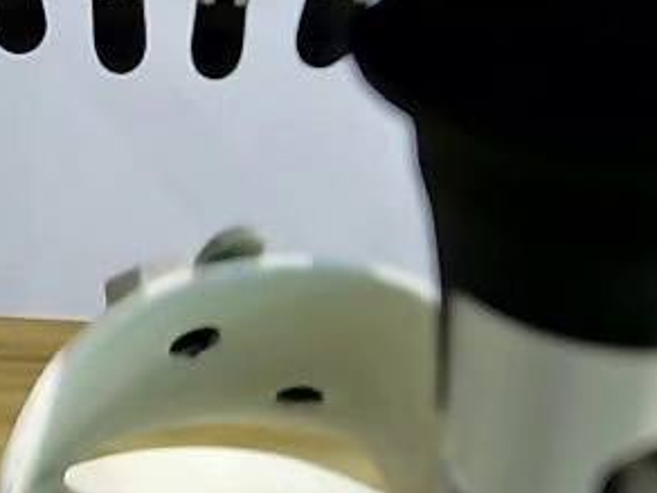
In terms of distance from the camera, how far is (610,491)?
69 mm

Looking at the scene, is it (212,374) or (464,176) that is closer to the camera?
(464,176)

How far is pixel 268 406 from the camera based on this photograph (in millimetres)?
169

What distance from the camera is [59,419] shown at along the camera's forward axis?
0.134 meters

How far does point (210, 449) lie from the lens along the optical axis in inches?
6.77

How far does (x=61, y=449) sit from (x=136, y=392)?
0.71 inches

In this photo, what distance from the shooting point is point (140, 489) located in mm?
130

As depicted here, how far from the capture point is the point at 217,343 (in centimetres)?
14.5

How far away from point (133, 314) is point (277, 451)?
60 mm

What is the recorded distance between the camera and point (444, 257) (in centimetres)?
6.4

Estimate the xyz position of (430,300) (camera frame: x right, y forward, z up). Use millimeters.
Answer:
(20, 146, -11)

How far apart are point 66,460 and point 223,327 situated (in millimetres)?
40

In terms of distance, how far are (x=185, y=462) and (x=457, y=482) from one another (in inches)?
3.72

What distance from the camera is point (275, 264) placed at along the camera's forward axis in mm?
158

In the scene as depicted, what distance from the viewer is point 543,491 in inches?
2.78

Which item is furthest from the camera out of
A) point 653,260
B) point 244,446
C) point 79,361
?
point 244,446

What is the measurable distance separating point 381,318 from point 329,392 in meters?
0.022

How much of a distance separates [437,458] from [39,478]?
0.074 m

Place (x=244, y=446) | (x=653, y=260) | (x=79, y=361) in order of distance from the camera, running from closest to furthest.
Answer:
1. (x=653, y=260)
2. (x=79, y=361)
3. (x=244, y=446)

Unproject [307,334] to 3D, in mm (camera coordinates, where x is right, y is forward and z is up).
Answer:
(-5, 159, -19)

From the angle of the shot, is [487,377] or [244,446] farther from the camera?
[244,446]

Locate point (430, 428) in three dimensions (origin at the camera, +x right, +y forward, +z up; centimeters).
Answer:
(1.9, 14.8, -3.6)
